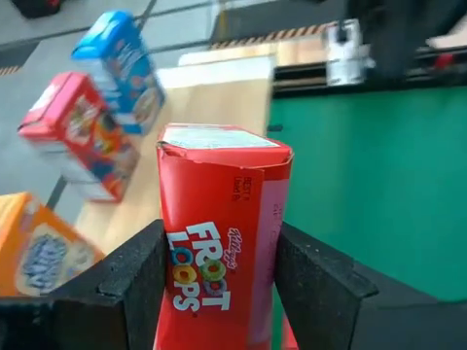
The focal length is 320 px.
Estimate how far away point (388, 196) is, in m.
0.413
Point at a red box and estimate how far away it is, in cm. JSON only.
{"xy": [69, 127], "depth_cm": 27.6}
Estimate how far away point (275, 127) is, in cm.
53.4
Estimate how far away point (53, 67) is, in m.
2.703
